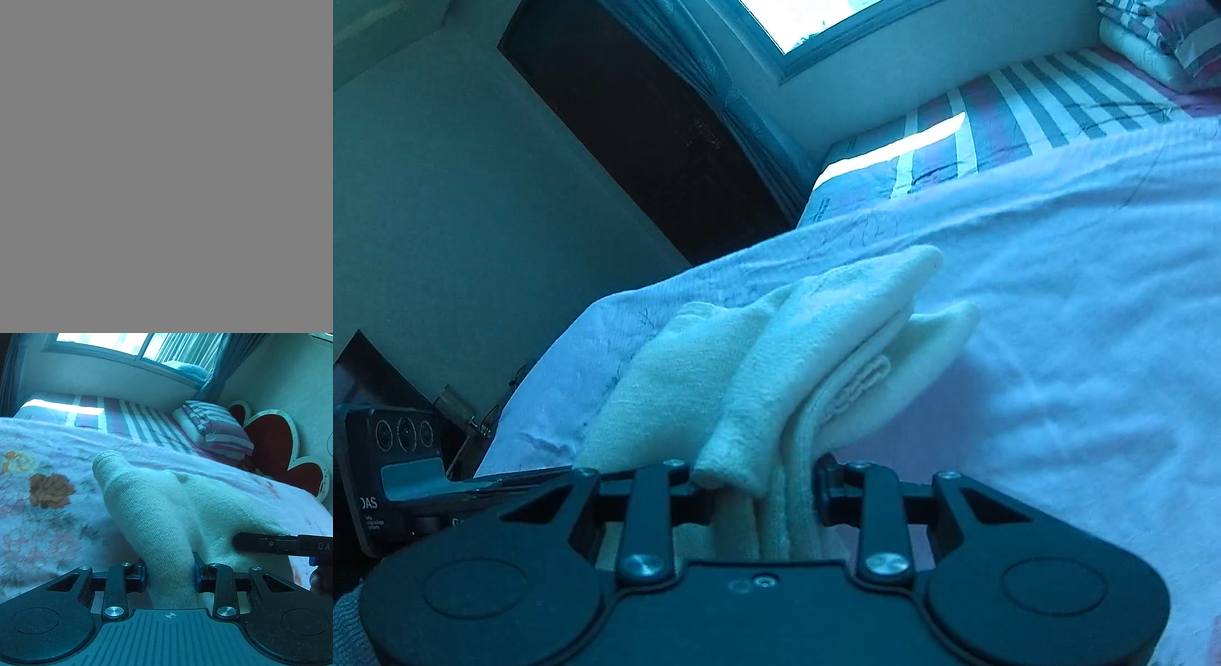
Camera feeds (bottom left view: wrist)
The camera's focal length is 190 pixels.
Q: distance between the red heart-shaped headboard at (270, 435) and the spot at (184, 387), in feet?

3.3 feet

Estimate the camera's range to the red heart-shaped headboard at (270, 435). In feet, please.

5.1 feet

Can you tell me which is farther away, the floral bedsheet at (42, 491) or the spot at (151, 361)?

the spot at (151, 361)

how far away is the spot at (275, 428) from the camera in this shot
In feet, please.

4.9 feet

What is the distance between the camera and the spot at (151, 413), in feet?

5.5 feet

